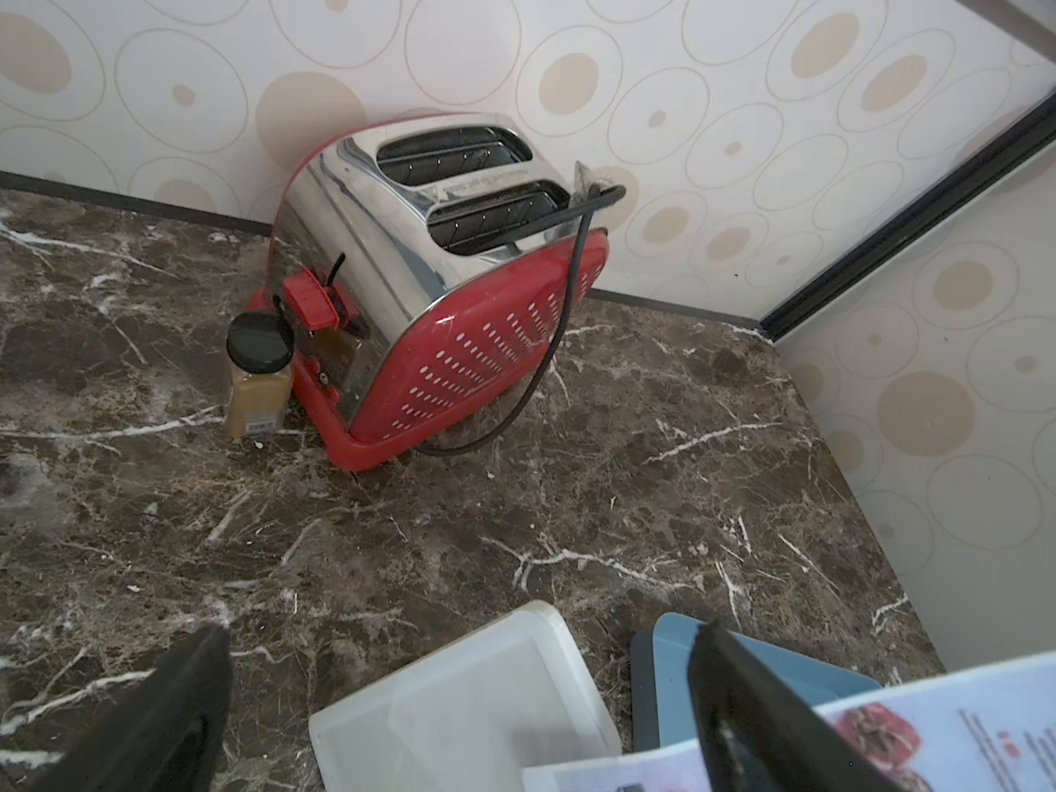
[INFO] width across the small bottle: 3.9cm
[INFO] the small bottle z distance from camera: 34.2cm
[INFO] range to the toaster: 32.9cm
